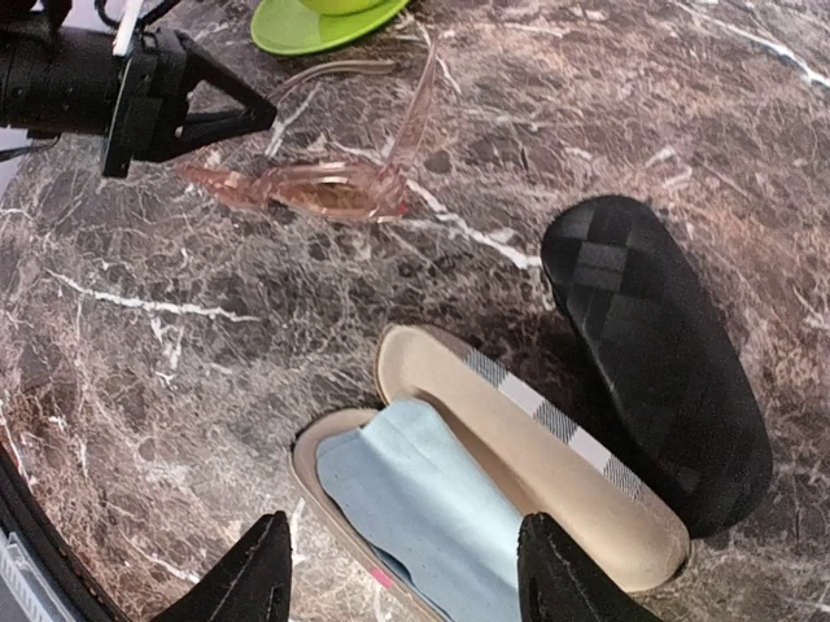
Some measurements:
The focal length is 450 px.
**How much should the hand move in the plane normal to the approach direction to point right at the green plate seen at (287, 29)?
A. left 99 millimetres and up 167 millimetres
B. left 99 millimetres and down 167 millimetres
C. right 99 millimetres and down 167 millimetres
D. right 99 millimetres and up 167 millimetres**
A

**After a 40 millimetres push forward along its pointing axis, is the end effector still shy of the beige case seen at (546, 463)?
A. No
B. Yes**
B

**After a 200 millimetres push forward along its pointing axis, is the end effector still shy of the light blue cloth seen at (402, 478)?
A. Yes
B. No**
B

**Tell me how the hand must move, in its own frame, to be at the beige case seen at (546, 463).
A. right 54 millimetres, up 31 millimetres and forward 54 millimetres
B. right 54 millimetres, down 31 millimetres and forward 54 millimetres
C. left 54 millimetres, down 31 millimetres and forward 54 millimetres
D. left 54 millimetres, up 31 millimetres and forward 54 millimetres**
B

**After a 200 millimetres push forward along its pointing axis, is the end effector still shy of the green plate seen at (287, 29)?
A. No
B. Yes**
B

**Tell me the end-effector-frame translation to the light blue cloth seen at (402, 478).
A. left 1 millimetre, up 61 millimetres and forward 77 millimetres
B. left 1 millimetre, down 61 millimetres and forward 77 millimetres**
B

